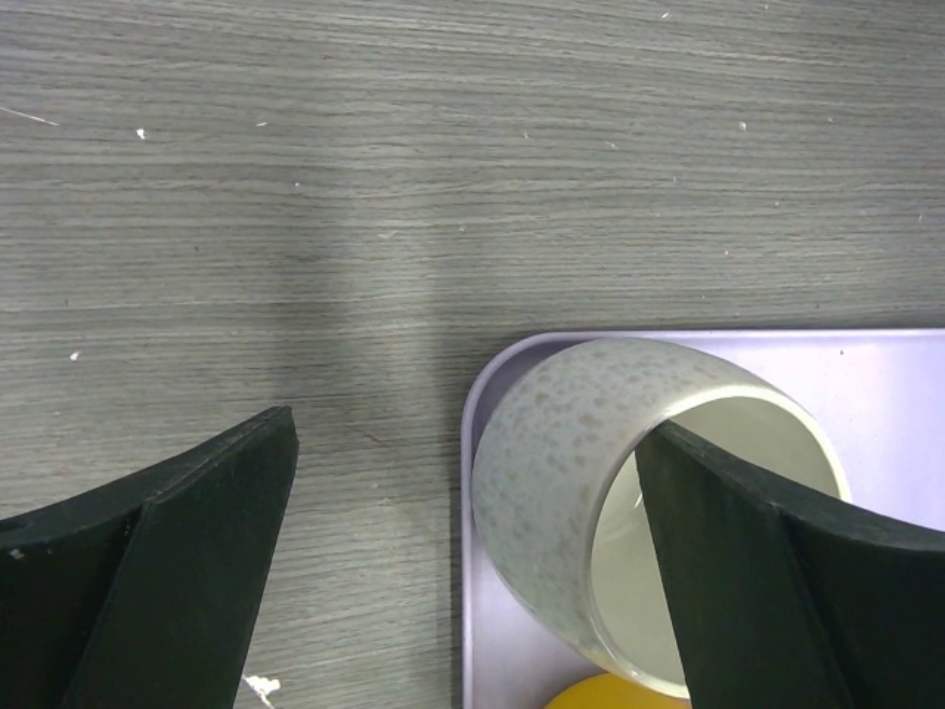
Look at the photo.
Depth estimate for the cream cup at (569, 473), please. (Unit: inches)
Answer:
about 5.4 in
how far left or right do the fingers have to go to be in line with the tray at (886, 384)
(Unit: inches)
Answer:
7.5 in to the right
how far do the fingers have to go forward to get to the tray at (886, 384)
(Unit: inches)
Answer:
about 2.9 in
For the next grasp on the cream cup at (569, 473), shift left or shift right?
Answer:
right
